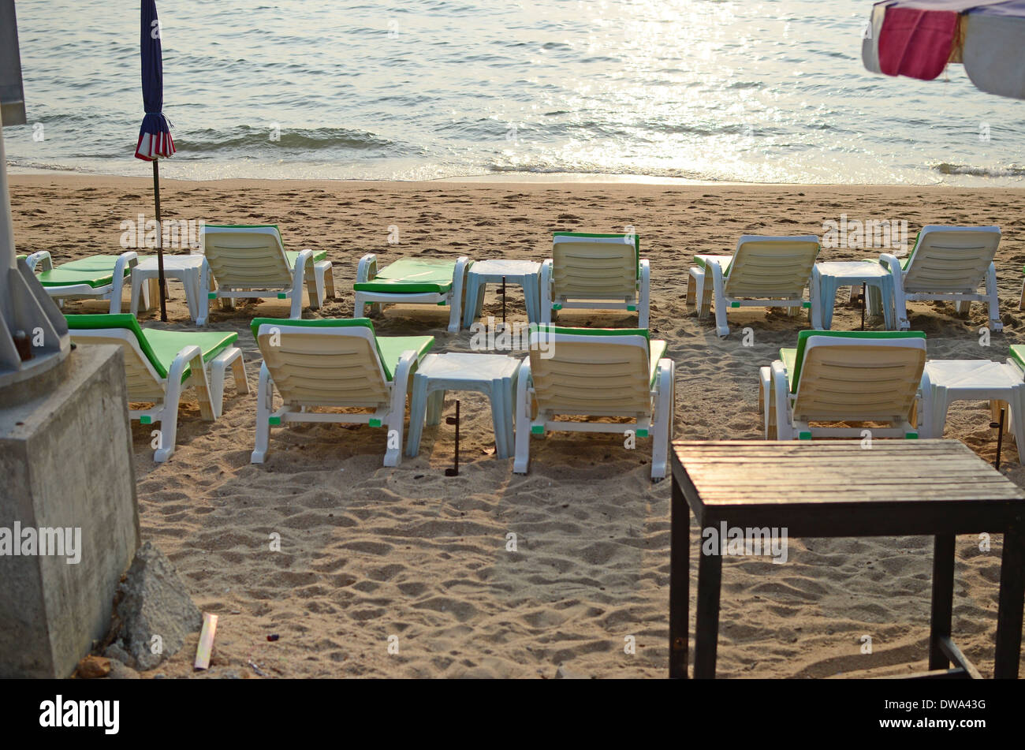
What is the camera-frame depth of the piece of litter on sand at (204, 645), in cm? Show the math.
Opposite edges: (211, 613), (200, 670)
Real size across the line of sight ≈ 19.3 cm
Size in the image = √((211 - 200)² + (670 - 613)²) = 58 px
Focal length ≈ 990 px
Depth = focal length · real size / size in the image = 990 · 19.3 / 58 = 329.4 cm
